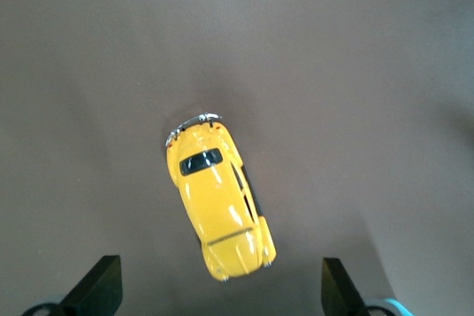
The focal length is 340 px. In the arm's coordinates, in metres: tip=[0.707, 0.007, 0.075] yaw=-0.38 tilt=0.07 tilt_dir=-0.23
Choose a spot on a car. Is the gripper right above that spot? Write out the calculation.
Car: pixel (218, 202)
Spot straight below the gripper: (223, 228)
Offset right in the picture ≈ -0.003 m
Offset up in the picture ≈ 0.017 m
Picture right, in the arm's axes = (cos(yaw), sin(yaw)) = (cos(-0.38), sin(-0.38)) = (0.929, -0.371)
Picture up, in the arm's axes = (-sin(yaw), cos(yaw)) = (0.371, 0.929)
Move = offset right × picture right + offset up × picture up = -0.003 × (0.929, -0.371) + 0.017 × (0.371, 0.929) = (0.004, 0.017) m
Target = tip + move = (0.707, 0.007) + (0.004, 0.017) = (0.711, 0.024) m
Length of the move = √(0.004² + 0.017²) = 0.017 m
Lined up (within 0.02 m)? 0.017 < 0.02, so yes
